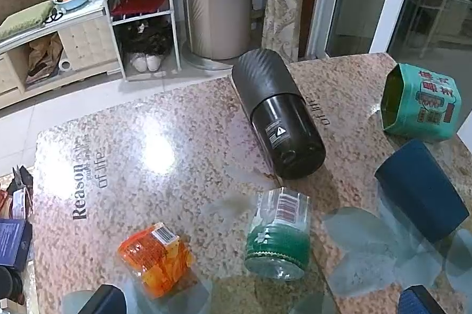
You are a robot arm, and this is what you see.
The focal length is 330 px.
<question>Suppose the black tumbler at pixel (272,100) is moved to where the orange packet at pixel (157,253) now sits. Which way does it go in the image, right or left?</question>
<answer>Left.</answer>
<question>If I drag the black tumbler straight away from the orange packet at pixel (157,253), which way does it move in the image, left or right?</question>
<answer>Right.</answer>
